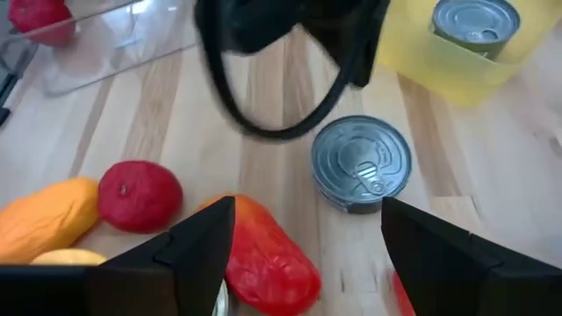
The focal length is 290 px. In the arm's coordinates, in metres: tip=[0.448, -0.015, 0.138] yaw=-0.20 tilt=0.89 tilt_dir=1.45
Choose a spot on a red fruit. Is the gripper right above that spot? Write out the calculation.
Red fruit: pixel (141, 196)
Where the gripper would land: (311, 262)
Offset right in the picture ≈ -0.133 m
Offset up in the picture ≈ 0.051 m
Picture right, in the arm's axes = (cos(yaw), sin(yaw)) = (cos(-0.20), sin(-0.20)) = (0.980, -0.199)
Picture up, in the arm's axes = (-sin(yaw), cos(yaw)) = (0.199, 0.980)
Move = offset right · picture right + offset up · picture up = -0.133 · (0.980, -0.199) + 0.051 · (0.199, 0.980) = (-0.120, 0.076) m
Target = tip + move = (0.448, -0.015) + (-0.120, 0.076) = (0.328, 0.061) m
Distance to move = √((-0.120)² + 0.076²) = 0.142 m
Lined up (within 0.02 m)? 0.142 ≥ 0.02, so no
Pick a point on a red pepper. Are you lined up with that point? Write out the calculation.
Red pepper: pixel (274, 281)
Where the gripper would land: (311, 262)
Offset right in the picture ≈ -0.025 m
Offset up in the picture ≈ -0.013 m
Picture right, in the arm's axes = (cos(yaw), sin(yaw)) = (cos(-0.20), sin(-0.20)) = (0.980, -0.199)
Picture up, in the arm's axes = (-sin(yaw), cos(yaw)) = (0.199, 0.980)
Move = offset right · picture right + offset up · picture up = -0.025 · (0.980, -0.199) + (-0.013) · (0.199, 0.980) = (-0.027, -0.008) m
Target = tip + move = (0.448, -0.015) + (-0.027, -0.008) = (0.421, -0.023) m
Distance to move = √((-0.027)² + (-0.008)²) = 0.028 m
Lined up (within 0.02 m)? 0.028 ≥ 0.02, so no
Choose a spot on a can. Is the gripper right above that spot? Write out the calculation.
Can: pixel (360, 154)
Where the gripper would land: (311, 262)
Offset right in the picture ≈ 0.046 m
Offset up in the picture ≈ 0.090 m
Picture right, in the arm's axes = (cos(yaw), sin(yaw)) = (cos(-0.20), sin(-0.20)) = (0.980, -0.199)
Picture up, in the arm's axes = (-sin(yaw), cos(yaw)) = (0.199, 0.980)
Move = offset right · picture right + offset up · picture up = 0.046 · (0.980, -0.199) + 0.090 · (0.199, 0.980) = (0.063, 0.079) m
Target = tip + move = (0.448, -0.015) + (0.063, 0.079) = (0.511, 0.064) m
Distance to move = √(0.063² + 0.079²) = 0.101 m
Lined up (within 0.02 m)? 0.101 ≥ 0.02, so no
